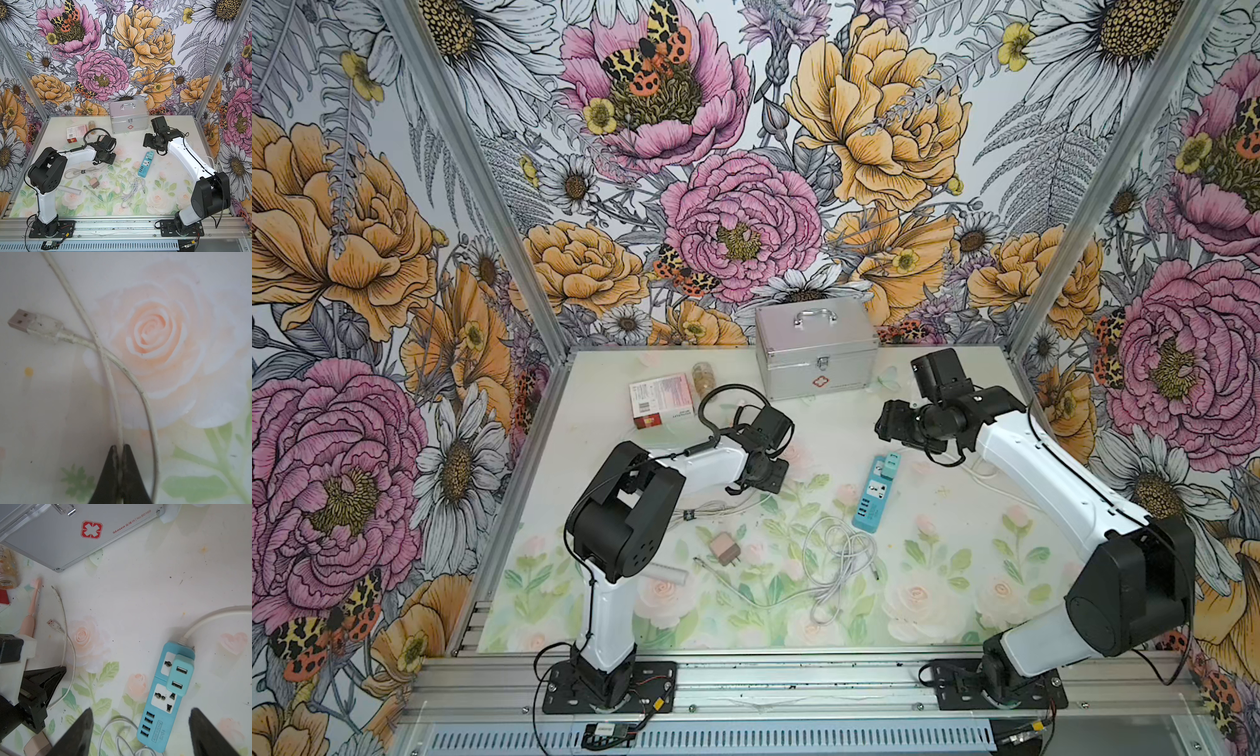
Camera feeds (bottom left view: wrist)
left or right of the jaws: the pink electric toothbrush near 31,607 Left, I think.
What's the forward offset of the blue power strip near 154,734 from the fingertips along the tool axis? That'd be 7.8 cm.
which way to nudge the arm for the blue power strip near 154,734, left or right Hmm, right.
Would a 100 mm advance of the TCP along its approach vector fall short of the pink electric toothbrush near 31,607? yes
